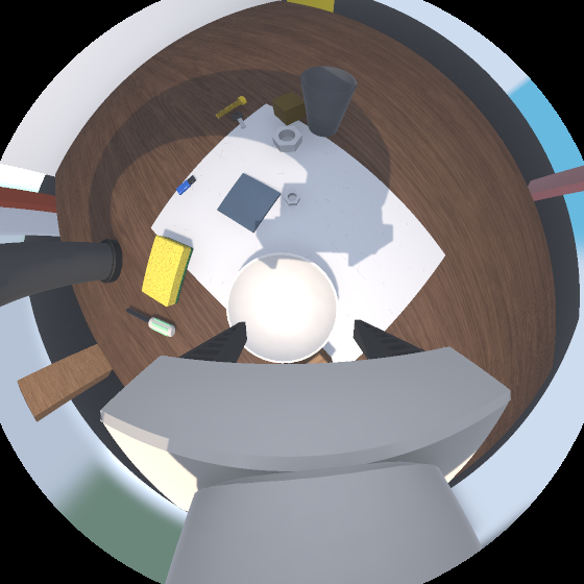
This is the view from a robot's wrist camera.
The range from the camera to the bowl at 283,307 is 27.4cm.
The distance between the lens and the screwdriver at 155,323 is 27.7cm.
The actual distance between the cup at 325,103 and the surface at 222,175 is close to 18.3cm.
